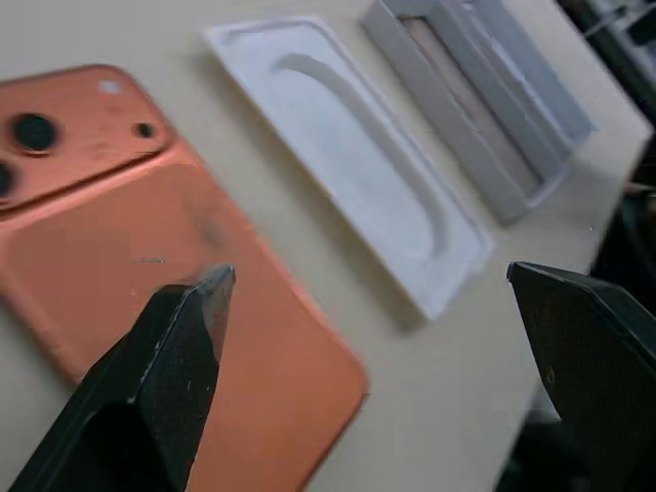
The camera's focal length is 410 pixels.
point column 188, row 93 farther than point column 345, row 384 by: 0.030 meters
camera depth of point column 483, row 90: 0.338 meters
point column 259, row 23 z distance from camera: 0.231 meters
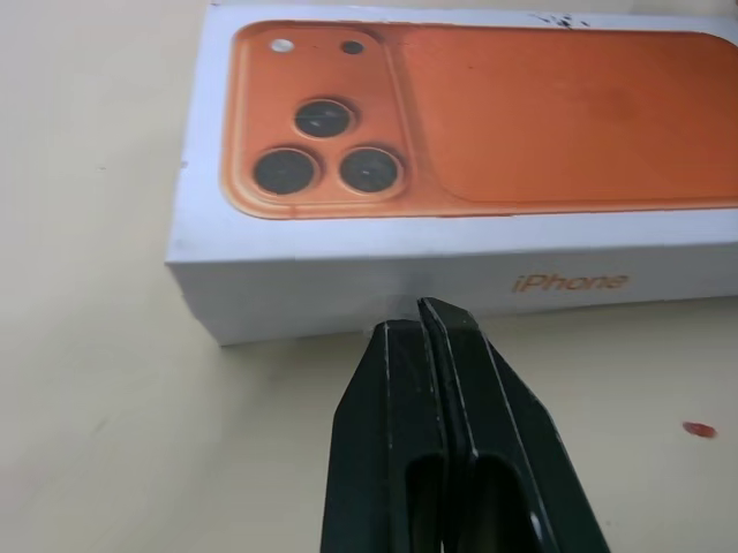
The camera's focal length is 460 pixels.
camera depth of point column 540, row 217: 0.099 meters
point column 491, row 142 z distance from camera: 0.107 meters
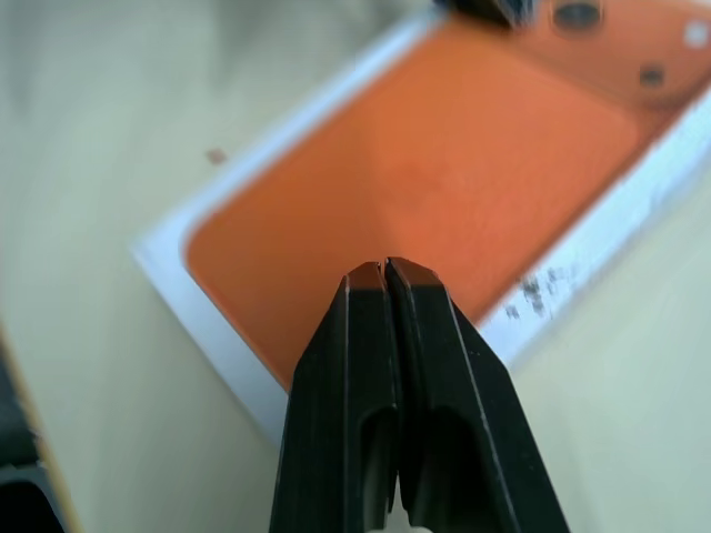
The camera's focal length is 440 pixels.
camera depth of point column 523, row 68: 0.135 meters
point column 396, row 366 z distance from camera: 0.063 meters
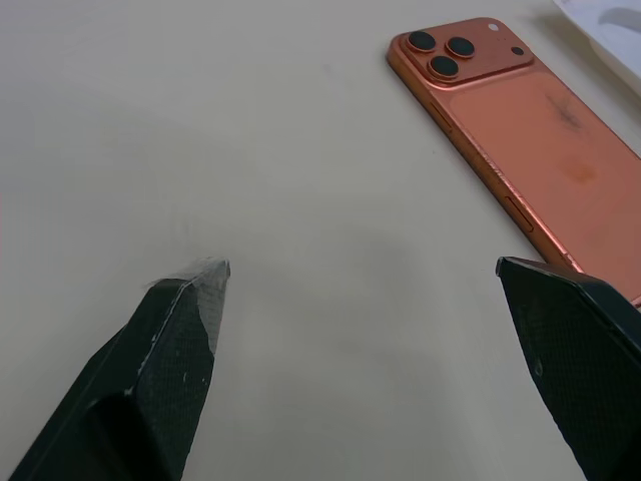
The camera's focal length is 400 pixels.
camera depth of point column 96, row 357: 0.061 meters
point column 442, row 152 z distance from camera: 0.183 meters
